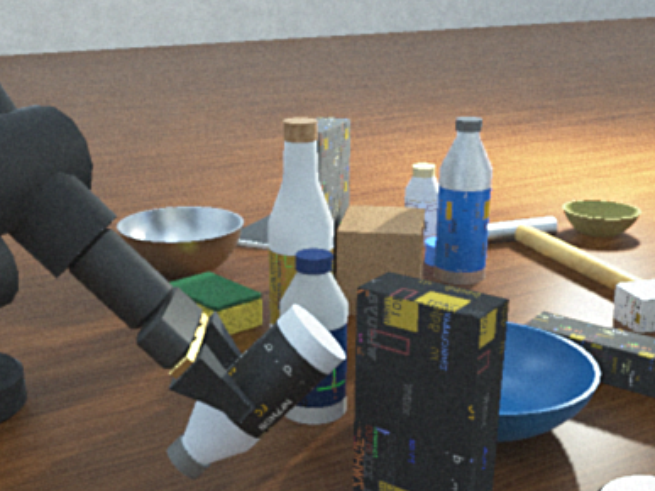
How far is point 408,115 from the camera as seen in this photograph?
7.265 feet

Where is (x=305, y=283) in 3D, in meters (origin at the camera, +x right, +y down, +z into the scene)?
(-0.018, 0.031, 0.721)

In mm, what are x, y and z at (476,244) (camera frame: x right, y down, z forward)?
(174, 0, 1061)

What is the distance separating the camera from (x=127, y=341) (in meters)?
0.91

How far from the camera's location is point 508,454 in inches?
27.61

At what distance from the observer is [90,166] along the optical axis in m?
0.59

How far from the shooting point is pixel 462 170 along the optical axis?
1035mm

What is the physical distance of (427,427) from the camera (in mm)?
578

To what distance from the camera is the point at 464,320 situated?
543 mm

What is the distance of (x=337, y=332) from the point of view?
0.73 m

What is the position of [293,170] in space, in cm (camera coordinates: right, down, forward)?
(-3.0, -6.6, 79.8)

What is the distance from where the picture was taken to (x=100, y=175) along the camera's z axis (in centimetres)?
161.3
